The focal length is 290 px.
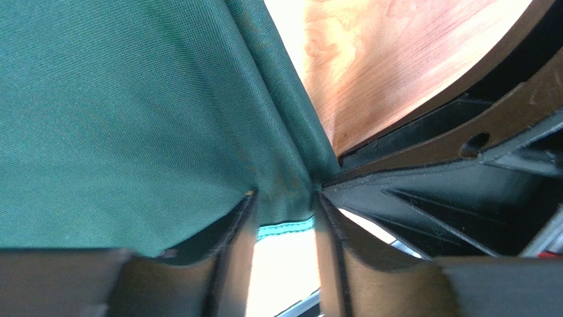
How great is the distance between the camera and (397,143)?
134 mm

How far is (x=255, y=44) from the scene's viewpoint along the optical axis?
0.11 m

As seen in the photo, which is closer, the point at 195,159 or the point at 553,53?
the point at 553,53

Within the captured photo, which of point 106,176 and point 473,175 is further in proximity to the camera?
point 106,176

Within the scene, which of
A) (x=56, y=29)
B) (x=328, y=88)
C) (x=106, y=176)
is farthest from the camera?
(x=328, y=88)

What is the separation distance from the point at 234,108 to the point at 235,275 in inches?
2.52

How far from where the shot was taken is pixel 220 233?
8.9 centimetres

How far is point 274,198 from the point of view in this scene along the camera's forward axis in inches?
5.97

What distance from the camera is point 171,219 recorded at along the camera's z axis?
0.14 metres

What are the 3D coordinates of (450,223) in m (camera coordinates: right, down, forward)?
(0.063, 0.024, 0.106)

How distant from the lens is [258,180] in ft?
0.47

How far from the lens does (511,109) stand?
0.08 m

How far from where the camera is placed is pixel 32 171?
105mm

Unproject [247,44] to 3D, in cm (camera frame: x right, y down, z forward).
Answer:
(-1.3, -4.2, 10.8)

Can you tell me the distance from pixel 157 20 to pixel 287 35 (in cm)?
4.8

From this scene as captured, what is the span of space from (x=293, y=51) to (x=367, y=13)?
0.122ft

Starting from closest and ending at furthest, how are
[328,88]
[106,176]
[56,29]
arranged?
[56,29]
[106,176]
[328,88]

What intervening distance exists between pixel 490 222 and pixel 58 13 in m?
0.15

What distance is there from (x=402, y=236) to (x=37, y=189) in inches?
5.83

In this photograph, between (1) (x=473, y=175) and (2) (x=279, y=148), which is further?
(2) (x=279, y=148)

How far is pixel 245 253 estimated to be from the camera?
105 mm

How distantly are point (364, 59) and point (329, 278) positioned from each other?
98 millimetres

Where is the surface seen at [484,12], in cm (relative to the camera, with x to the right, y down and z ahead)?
(10.6, -7.6, 14.9)
